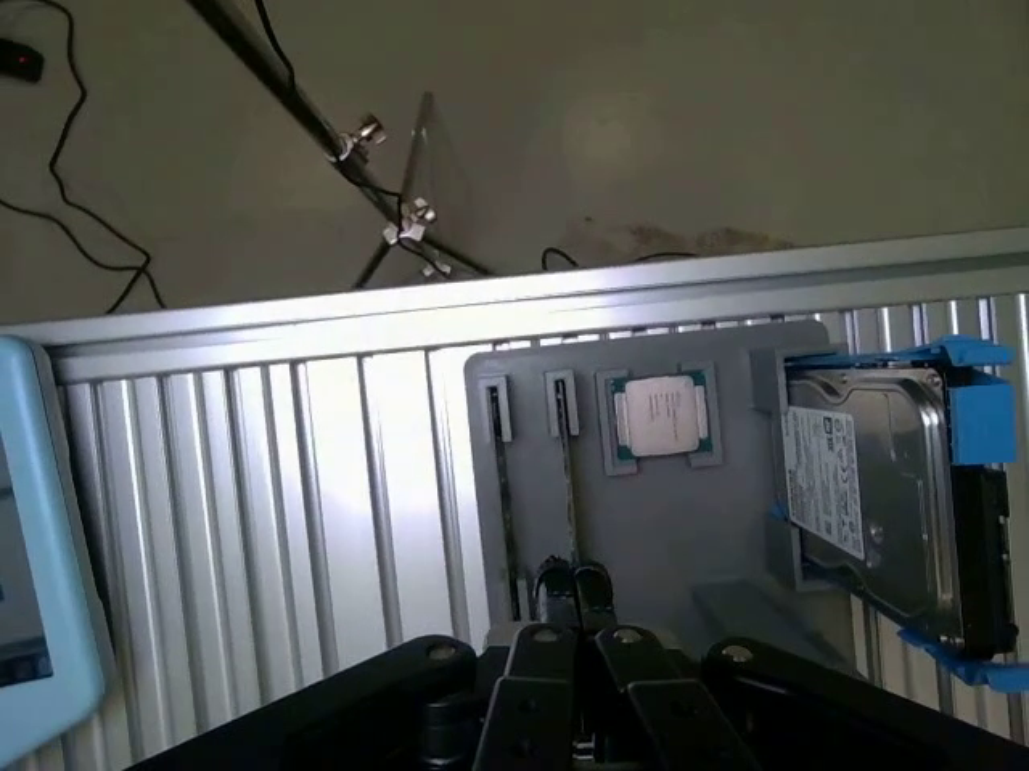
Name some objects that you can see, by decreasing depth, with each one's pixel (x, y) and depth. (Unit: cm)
black metal tripod: [264, 71]; 36.0 cm
gray plastic tray: [663, 530]; 35.7 cm
CPU processor: [663, 415]; 34.3 cm
light blue tablet device: [57, 665]; 32.7 cm

